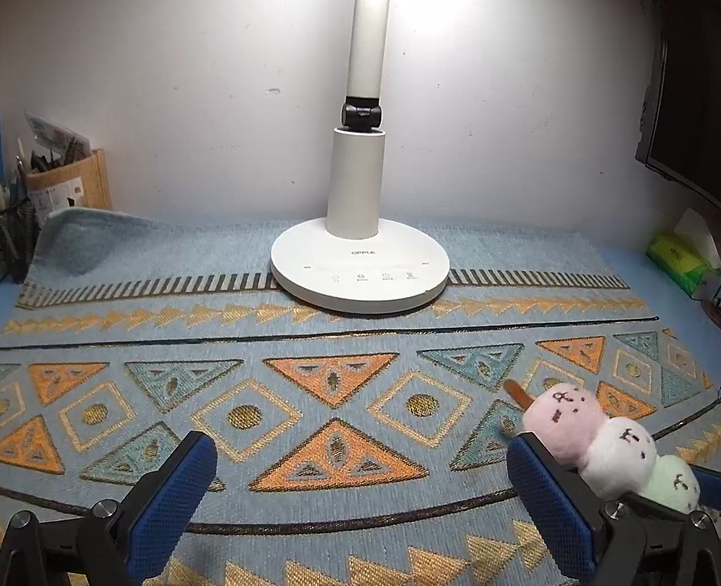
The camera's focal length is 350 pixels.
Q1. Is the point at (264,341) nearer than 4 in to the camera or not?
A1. No

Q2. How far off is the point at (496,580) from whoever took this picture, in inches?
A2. About 4 in

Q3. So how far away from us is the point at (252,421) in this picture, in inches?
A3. About 7 in

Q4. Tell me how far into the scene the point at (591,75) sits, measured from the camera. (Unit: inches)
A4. About 12 in

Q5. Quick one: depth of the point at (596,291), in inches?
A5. About 13 in

